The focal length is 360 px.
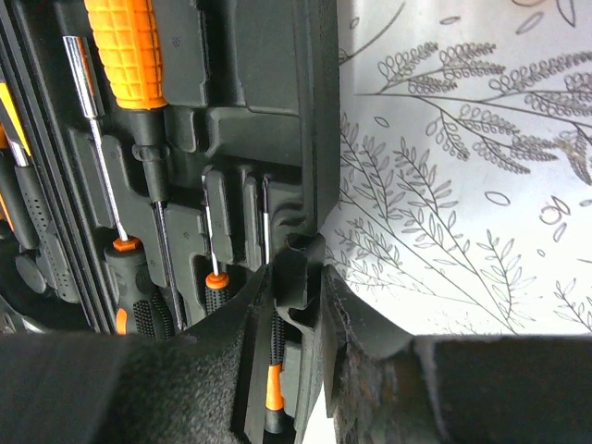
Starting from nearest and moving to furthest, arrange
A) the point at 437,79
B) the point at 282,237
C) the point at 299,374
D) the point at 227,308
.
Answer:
the point at 227,308
the point at 437,79
the point at 282,237
the point at 299,374

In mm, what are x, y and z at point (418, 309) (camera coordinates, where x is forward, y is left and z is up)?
(154, -51, -36)

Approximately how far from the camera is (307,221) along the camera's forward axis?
0.13 metres

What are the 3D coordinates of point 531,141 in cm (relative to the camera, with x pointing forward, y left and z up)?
(11.1, -7.2, 2.6)

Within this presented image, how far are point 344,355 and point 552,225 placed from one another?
3.43 inches

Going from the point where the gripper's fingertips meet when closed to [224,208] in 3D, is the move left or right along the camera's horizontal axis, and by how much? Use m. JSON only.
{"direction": "left", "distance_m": 0.029}

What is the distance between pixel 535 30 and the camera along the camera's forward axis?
10.0 cm

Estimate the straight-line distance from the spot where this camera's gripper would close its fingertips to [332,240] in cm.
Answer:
2.3

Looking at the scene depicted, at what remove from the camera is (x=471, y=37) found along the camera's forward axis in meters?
0.11

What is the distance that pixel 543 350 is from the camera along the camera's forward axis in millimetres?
33

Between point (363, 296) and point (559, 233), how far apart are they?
0.08 metres

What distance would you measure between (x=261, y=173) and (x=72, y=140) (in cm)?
10.3

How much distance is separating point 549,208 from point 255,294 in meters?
0.10

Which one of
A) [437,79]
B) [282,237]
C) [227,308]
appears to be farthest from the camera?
[282,237]

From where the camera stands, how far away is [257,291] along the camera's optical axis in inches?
4.32

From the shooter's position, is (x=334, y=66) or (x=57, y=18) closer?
(x=334, y=66)

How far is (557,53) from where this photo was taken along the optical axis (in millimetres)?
99

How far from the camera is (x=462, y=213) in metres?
0.13

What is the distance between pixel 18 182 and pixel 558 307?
275mm

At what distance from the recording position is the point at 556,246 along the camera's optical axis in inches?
4.70

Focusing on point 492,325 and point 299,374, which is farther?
point 299,374

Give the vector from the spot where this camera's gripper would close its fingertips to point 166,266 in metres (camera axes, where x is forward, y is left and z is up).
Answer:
(0.031, 0.065, -0.002)

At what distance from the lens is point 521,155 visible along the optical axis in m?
0.11

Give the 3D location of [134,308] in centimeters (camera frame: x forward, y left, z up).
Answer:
(20.1, 9.2, -4.6)

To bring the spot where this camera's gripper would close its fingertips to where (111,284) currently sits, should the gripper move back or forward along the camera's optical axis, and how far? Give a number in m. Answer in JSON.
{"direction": "forward", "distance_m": 0.053}

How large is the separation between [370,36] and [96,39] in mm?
97
